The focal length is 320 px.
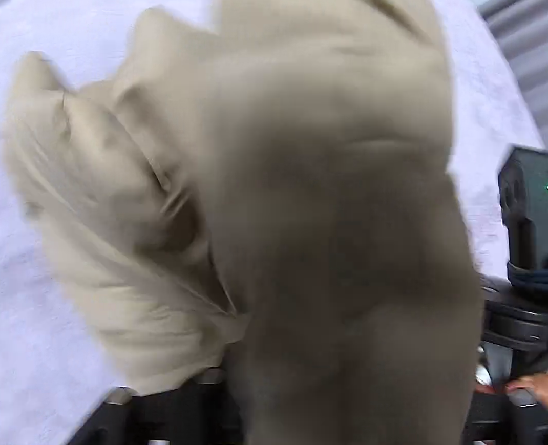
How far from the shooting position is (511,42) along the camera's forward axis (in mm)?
710

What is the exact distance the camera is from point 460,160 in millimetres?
439

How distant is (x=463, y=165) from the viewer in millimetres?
438

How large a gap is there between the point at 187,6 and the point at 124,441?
399mm

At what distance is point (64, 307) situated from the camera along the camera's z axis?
8.67 inches

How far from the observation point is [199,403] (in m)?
0.071

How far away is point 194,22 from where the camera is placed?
31.0cm

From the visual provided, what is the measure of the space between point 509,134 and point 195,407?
71.9 centimetres

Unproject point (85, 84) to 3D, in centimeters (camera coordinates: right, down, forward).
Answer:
(-20.4, -14.4, 27.1)

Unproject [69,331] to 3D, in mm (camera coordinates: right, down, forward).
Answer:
(-180, 89, 221)

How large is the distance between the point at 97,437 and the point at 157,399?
0.89 inches

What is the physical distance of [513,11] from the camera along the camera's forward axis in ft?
2.065

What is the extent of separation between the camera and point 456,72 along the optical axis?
0.477 m

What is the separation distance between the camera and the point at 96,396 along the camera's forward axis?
0.220m

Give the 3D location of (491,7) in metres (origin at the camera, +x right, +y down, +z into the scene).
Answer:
(0.670, -0.728, 0.679)
